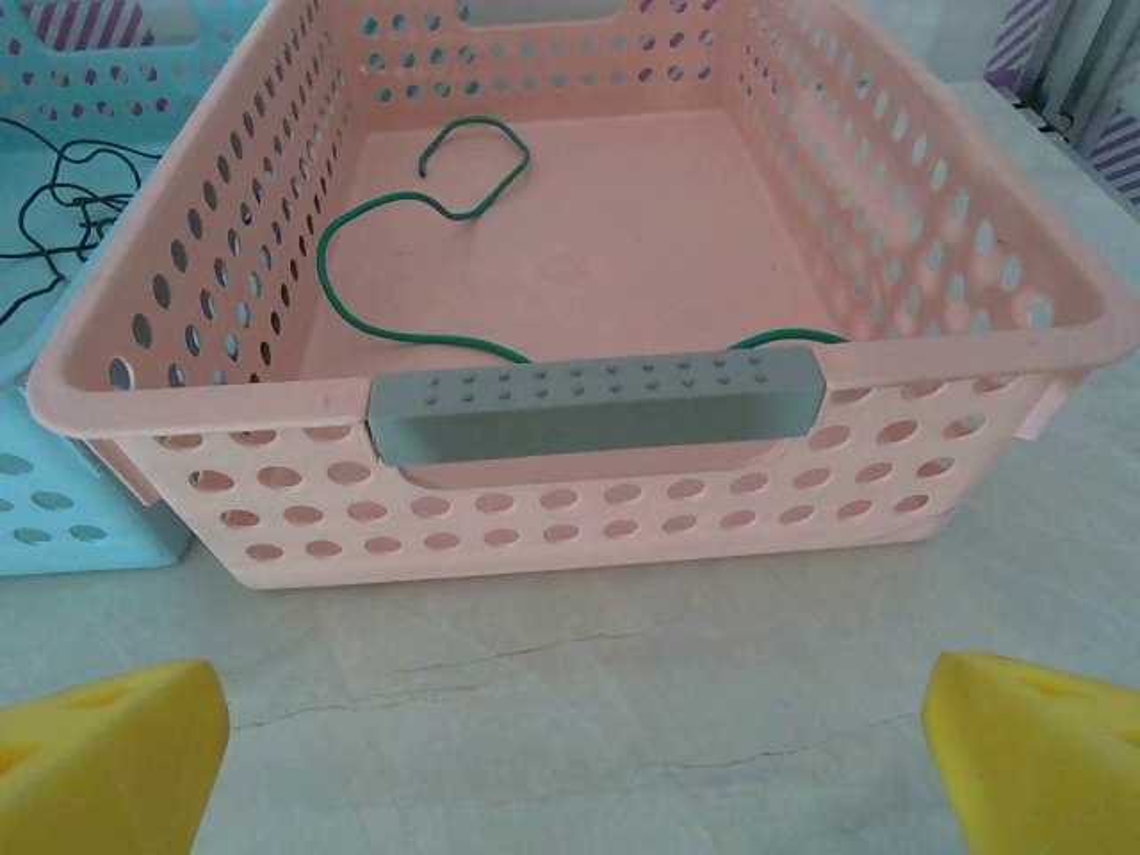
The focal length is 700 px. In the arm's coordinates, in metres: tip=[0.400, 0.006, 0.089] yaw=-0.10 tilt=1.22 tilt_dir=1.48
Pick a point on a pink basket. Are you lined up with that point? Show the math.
Pink basket: at (588, 508)
Where the gripper would land if it went straight down: (585, 845)
Offset right in the picture ≈ 0.004 m
Offset up in the picture ≈ 0.060 m
Picture right, in the arm's axes = (cos(yaw), sin(yaw)) = (cos(-0.10), sin(-0.10)) = (0.995, -0.100)
Picture up, in the arm's axes = (-sin(yaw), cos(yaw)) = (0.100, 0.995)
Move = offset right × picture right + offset up × picture up = 0.004 × (0.995, -0.100) + 0.060 × (0.100, 0.995) = (0.010, 0.059) m
Goal = tip + move = (0.400, 0.006) + (0.010, 0.059) = (0.410, 0.065) m
Length of the move = √(0.010² + 0.059²) = 0.060 m
Lined up (within 0.02 m)? 0.060 ≥ 0.02, so no
